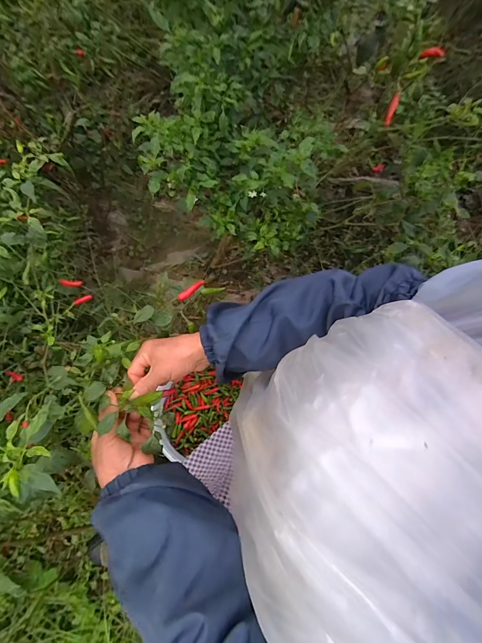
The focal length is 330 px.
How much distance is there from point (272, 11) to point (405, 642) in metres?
0.81

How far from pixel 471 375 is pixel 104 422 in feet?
1.15

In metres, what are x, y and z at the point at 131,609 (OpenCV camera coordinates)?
(-0.099, 0.261, 0.303)

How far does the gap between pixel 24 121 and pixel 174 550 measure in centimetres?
89.9

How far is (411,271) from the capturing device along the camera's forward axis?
1.150ft

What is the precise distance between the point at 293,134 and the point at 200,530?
692 mm

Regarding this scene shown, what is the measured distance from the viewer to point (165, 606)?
0.28 meters

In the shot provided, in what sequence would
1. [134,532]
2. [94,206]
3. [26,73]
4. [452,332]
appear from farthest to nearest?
[94,206] > [26,73] > [134,532] > [452,332]

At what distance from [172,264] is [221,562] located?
3.356 feet

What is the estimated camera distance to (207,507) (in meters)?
0.35

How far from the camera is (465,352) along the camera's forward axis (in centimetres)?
15.0

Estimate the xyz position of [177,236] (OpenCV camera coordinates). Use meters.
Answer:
(-0.244, -0.328, 1.292)

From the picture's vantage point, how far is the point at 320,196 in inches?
50.22

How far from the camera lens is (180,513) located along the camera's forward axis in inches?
13.00

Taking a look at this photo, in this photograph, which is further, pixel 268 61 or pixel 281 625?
pixel 268 61

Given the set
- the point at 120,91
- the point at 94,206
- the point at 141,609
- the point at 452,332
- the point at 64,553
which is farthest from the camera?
the point at 120,91

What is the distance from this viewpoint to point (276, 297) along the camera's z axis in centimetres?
41.1

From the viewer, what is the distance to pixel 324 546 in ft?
0.53

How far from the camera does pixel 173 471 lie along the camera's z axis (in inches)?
14.27

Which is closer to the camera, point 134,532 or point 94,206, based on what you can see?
point 134,532

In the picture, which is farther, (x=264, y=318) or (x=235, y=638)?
(x=264, y=318)

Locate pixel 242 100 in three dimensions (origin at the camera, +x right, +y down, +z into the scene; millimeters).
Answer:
(2, -426, 644)

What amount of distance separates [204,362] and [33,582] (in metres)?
0.88
